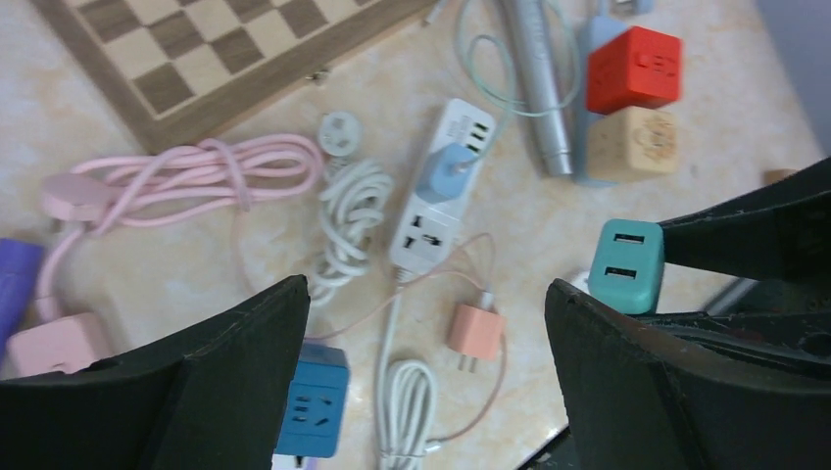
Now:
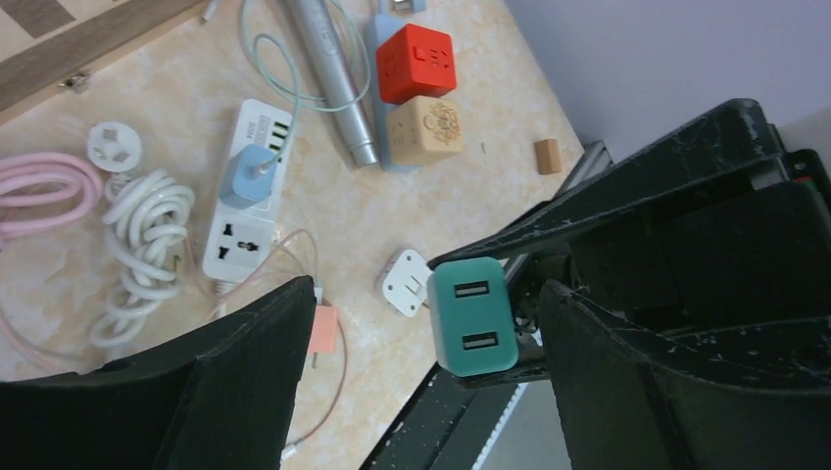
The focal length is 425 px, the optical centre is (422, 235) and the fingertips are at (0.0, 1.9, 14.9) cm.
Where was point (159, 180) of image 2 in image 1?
[368, 167]
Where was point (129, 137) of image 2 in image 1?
[352, 126]
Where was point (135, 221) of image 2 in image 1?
[343, 202]
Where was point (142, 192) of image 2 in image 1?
[353, 176]
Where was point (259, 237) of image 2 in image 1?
[442, 233]
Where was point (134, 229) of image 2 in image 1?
[341, 208]
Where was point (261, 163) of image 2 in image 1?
[460, 161]
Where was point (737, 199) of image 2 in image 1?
out of view
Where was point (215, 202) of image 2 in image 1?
[409, 193]
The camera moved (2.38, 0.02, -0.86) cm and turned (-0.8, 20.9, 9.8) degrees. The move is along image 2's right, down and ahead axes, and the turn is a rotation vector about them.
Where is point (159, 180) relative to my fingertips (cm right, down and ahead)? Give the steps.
In image 1: (368, 167)
Lens distortion: small, but the point shifts too little to triangulate reliably
Depth by eye ≈ 30.7 cm
Right of the camera ≈ -19.2 cm
Down from the camera ≈ -4.0 cm
Offset = (right, down, depth) - fingertips = (-19.2, -4.0, 30.7) - (0.0, 1.9, 14.9) = (-19.2, -5.9, 15.8) cm
Is that point where the fingertips would close? no
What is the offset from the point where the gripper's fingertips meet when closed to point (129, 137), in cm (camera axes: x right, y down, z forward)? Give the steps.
In image 1: (352, 126)
Lens distortion: small, but the point shifts too little to triangulate reliably
Depth by eye ≈ 29.5 cm
Right of the camera ≈ -20.6 cm
Down from the camera ≈ -6.9 cm
Offset = (right, down, depth) - fingertips = (-20.6, -6.9, 29.5) - (0.0, 1.9, 14.9) = (-20.6, -8.8, 14.6) cm
Is that point where the fingertips would close? no
